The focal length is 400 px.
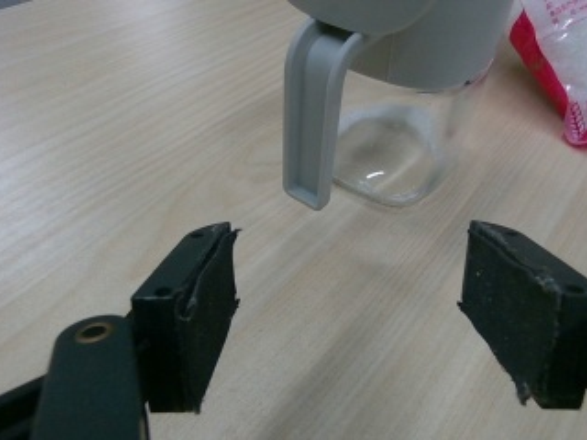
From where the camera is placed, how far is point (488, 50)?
152mm

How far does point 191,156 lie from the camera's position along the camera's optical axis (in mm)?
234

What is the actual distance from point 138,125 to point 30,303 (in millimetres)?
126

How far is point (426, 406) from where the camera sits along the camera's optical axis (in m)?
0.138

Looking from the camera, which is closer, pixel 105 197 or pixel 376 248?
pixel 376 248

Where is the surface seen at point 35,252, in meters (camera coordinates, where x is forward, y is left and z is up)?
(0.192, 0.119, -0.015)

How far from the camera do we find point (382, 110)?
25.9 centimetres

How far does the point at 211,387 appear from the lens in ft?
0.478

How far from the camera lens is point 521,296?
7.5cm

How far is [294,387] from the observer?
14.4cm

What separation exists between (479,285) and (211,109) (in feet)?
0.721

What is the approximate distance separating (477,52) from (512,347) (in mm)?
114

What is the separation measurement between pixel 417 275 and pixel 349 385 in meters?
0.058

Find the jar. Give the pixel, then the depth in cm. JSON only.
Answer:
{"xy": [408, 110], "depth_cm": 25.8}

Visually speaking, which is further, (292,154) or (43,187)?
(43,187)

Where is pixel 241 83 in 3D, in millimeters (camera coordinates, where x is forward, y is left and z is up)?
(287, 37, 98)

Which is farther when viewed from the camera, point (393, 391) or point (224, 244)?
point (393, 391)

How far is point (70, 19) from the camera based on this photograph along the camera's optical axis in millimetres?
370
